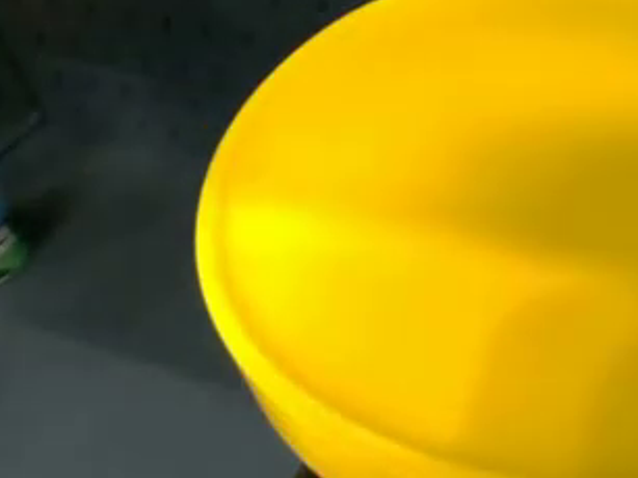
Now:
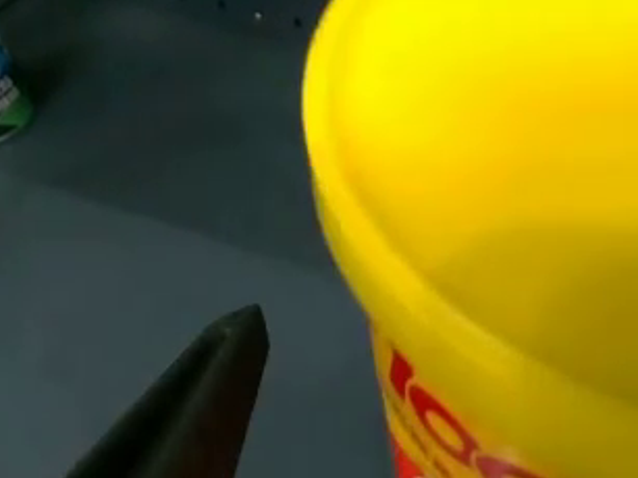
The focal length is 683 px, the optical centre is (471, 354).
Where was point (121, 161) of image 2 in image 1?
[110, 298]
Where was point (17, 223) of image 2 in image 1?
[10, 367]
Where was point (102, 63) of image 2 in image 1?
[97, 199]
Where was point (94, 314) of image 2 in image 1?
[78, 460]
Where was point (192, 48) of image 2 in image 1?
[181, 181]
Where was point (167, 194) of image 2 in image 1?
[152, 331]
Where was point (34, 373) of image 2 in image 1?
out of view
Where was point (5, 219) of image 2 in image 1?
out of view
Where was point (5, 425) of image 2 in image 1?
out of view
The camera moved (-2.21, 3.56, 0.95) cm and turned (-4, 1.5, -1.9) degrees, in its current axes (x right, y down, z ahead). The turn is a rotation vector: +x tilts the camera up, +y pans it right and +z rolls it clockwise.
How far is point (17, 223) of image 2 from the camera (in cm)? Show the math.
Match in image 1: (10, 367)
Lens distortion: small
Corrected for the turn = (10, 367) rotated by (4, -1.5, 1.9) degrees = (-17, 303)
Disparity in y = 303 - 223 = 80 px
Pixels from centre = 303 - 354 = -51 px
Depth = (focal length * move down - pixels from centre * move ahead) / disparity = (683 * 3.56 - (-51) * 0.95) / 80 = (2431.48 - (-48.45)) / 80 = 2479.93 / 80 = 31.0 cm
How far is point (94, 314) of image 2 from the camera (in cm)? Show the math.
Match in image 1: (78, 460)
Lens distortion: small
Corrected for the turn = (78, 460) rotated by (4, -1.5, 1.9) degrees = (54, 399)
Disparity in y = 399 - 314 = 85 px
Pixels from centre = 399 - 354 = 45 px
Depth = (focal length * move down - pixels from centre * move ahead) / disparity = (683 * 3.56 - 45 * 0.95) / 85 = (2431.48 - 42.75) / 85 = 2388.73 / 85 = 28.1 cm
